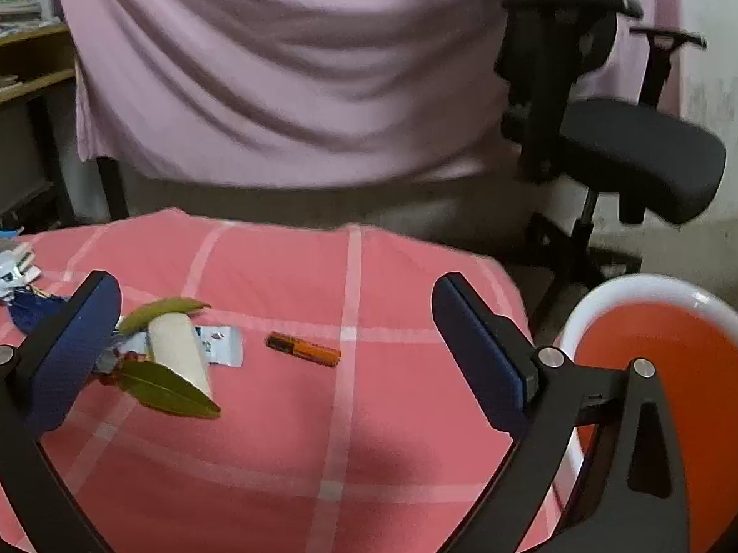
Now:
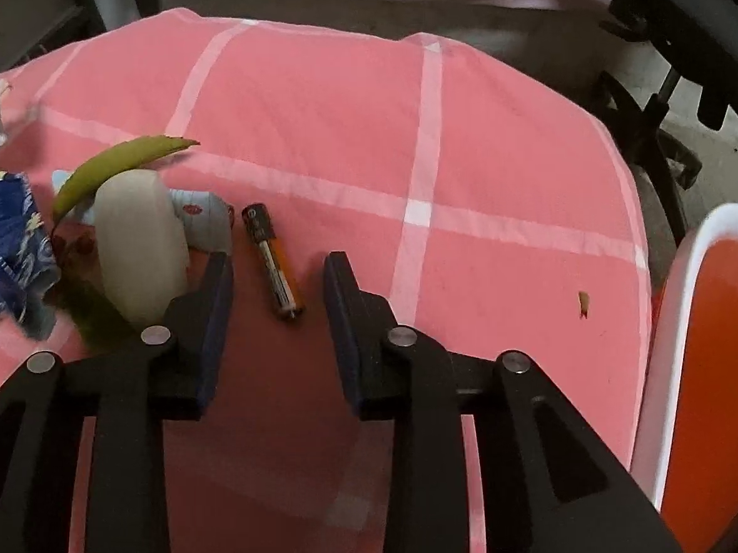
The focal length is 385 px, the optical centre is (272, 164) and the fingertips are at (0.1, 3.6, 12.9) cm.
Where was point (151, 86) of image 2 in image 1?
[166, 267]
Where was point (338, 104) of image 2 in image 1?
[293, 277]
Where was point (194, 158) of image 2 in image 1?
[203, 312]
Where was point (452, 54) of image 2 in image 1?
[369, 238]
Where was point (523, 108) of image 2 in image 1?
[420, 265]
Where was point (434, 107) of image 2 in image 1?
[356, 273]
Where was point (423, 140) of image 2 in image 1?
[349, 293]
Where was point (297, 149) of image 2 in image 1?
[270, 306]
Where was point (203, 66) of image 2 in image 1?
[202, 255]
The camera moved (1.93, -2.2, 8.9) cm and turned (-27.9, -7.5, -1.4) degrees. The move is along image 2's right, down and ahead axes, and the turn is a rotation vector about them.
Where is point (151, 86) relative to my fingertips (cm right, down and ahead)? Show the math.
In image 1: (166, 267)
Lens distortion: small
Without the rotation = (166, 267) rotated by (27.9, 7.5, 1.4) degrees = (220, 73)
Parallax in x = 220 - 151 = 69 px
Pixels from centre = 220 - 272 = -52 px
Depth = (focal length * move right - pixels from centre * move ahead) / parallax = (385 * 1.93 - (-52) * 8.9) / 69 = (743.05 - (-462.8)) / 69 = 1205.85 / 69 = 17.5 cm
Right of the camera ~ -5.8 cm
Down from the camera ~ -3.7 cm
Offset = (right, down, depth) - fingertips = (-5.8, -3.7, 17.5) - (0.1, 3.6, 12.9) = (-5.9, -7.3, 4.6) cm
Would closing now pinch that exact spot? no
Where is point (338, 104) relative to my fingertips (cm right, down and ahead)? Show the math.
In image 1: (293, 277)
Lens distortion: too large to triangulate
Depth by eye ~ 15.7 cm
Right of the camera = (x - centre x) * depth / focal length = (338 - 272) * 15.7 / 385 = 2.7 cm
Down from the camera = (y - centre y) * depth / focal length = (104 - 164) * 15.7 / 385 = -2.4 cm
Offset = (right, down, depth) - fingertips = (2.7, -2.4, 15.7) - (0.1, 3.6, 12.9) = (2.6, -6.0, 2.8) cm
Would closing now pinch that exact spot? no
